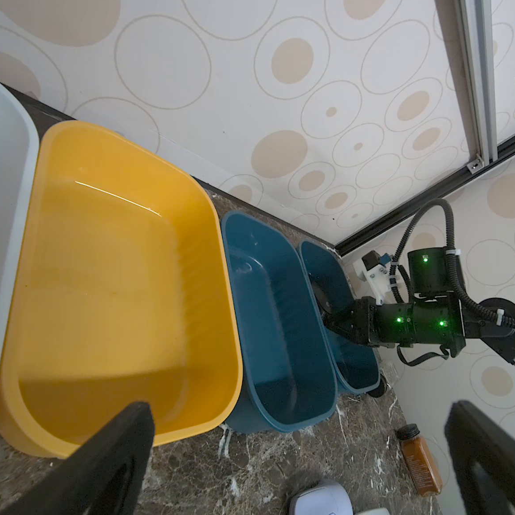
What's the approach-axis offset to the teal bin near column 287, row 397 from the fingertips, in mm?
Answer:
202 mm.
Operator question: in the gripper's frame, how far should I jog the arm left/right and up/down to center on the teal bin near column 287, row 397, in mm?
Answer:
12 mm to the left; 249 mm down.
